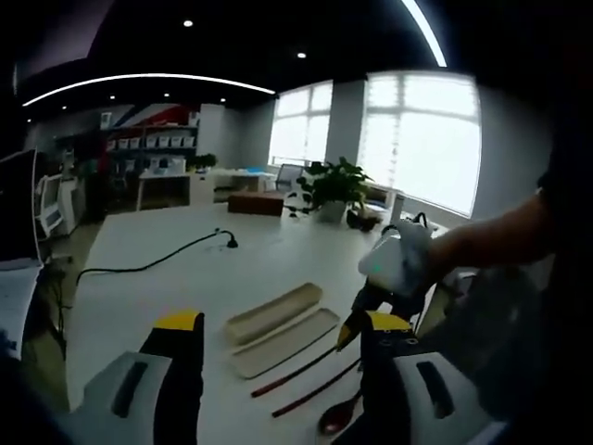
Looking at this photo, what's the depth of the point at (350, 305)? It's about 1.4 feet away.
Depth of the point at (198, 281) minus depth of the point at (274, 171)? About -13.4 feet.
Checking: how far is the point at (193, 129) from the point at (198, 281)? I get 18.7 feet.
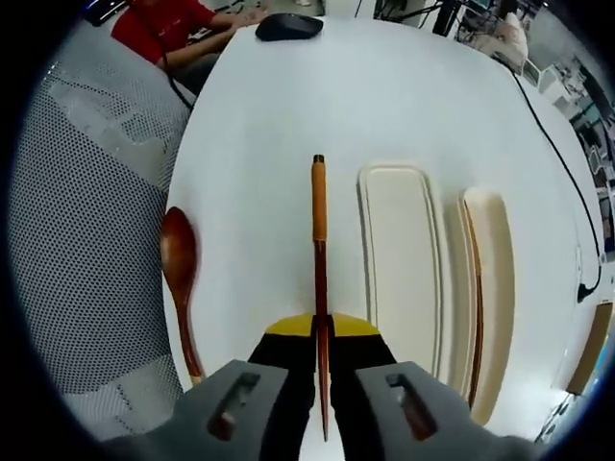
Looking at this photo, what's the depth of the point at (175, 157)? It's about 0.5 feet away.
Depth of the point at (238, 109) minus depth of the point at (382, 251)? About 0.1 feet.
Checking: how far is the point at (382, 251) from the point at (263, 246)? I get 0.3 feet.
